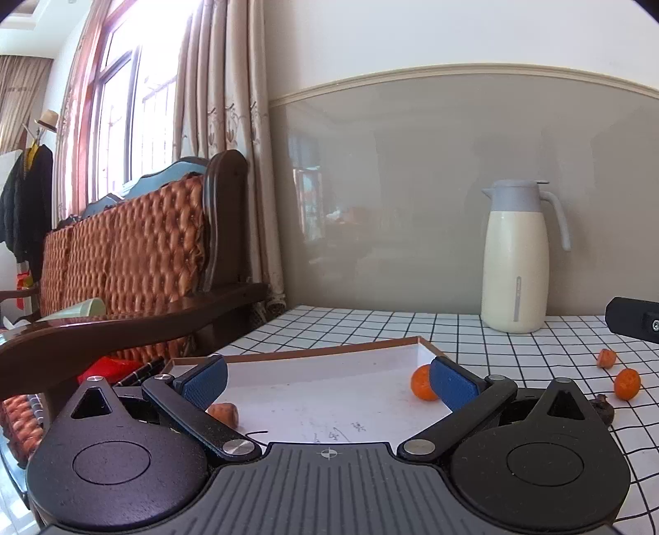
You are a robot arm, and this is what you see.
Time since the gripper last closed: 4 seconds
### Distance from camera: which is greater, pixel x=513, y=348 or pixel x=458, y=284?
pixel x=458, y=284

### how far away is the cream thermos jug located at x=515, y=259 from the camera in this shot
approx. 45.1 cm

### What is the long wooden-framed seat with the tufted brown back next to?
It is next to a window with long curtains.

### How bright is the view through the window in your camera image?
Very bright, overexposed to white.

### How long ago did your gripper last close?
4 seconds ago

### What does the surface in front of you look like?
It is a tabletop with a white grid pattern and dark lines.

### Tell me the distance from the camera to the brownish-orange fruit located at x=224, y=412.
approx. 27.2 cm

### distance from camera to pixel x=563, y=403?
approx. 7.1 cm

